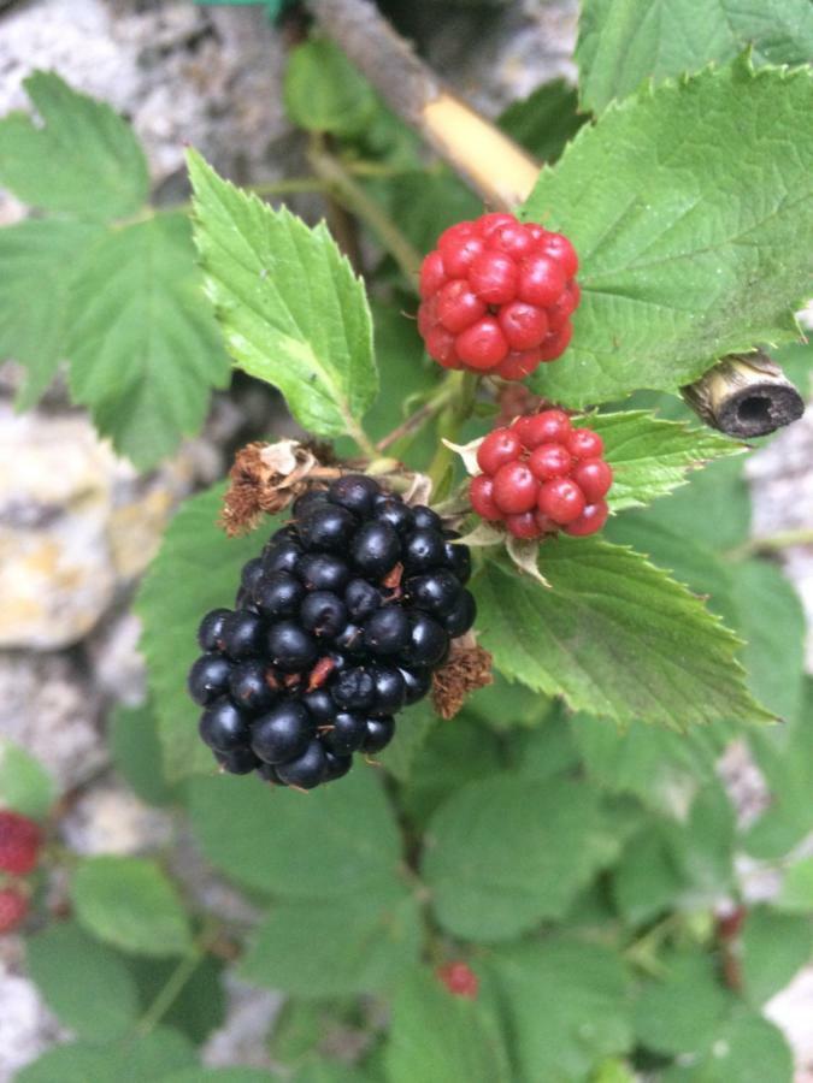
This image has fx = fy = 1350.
(1) How far is the dried brown sepal @ (269, 483) located from the ripe black blackberry @ (329, 635)? Measure in cm. Just the number.
Solution: 1.5
(2) How far does the camera sit from the ripe black blackberry @ (329, 635)? Measure in cm. Just the number.
Solution: 10.0
(3) Find out if the dried brown sepal @ (269, 483) is farther than 8 cm from the camera
Solution: Yes
